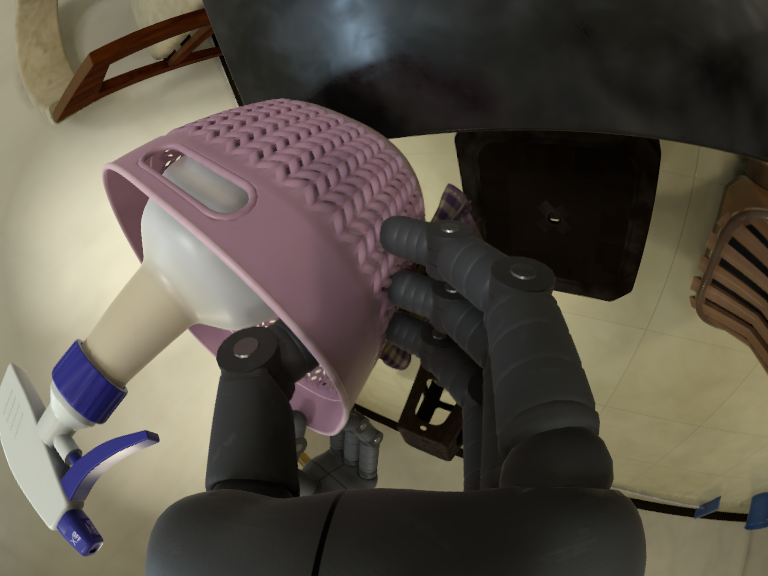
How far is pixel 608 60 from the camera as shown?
0.269ft

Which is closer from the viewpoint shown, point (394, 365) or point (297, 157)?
point (297, 157)

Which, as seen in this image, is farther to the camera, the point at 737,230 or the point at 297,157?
the point at 737,230

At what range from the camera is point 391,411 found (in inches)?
116.58

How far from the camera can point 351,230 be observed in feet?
0.71

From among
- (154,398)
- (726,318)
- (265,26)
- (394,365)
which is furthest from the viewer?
(154,398)

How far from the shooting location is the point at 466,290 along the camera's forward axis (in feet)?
0.29

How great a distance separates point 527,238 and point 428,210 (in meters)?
0.70

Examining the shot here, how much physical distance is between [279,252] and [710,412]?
1.88m

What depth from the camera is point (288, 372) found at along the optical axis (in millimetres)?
95

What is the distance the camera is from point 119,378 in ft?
0.31

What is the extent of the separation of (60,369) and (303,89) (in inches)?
7.82

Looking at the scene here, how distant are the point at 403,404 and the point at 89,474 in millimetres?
2755

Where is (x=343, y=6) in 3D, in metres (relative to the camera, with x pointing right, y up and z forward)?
(-0.021, 0.145, 0.119)

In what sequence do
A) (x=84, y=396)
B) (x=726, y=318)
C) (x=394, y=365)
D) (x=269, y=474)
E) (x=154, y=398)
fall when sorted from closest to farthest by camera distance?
(x=269, y=474), (x=84, y=396), (x=394, y=365), (x=726, y=318), (x=154, y=398)

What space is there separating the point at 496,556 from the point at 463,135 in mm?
474

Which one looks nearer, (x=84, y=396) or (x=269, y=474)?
(x=269, y=474)

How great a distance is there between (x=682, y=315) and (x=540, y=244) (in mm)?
864

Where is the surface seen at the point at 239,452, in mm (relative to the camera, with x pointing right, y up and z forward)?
(-32, -37, 60)

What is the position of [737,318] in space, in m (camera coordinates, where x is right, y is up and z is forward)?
(0.793, -0.068, 0.397)

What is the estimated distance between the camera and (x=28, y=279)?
1.885 ft

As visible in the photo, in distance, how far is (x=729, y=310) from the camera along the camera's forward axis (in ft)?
1.35

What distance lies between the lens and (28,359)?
22.85 inches
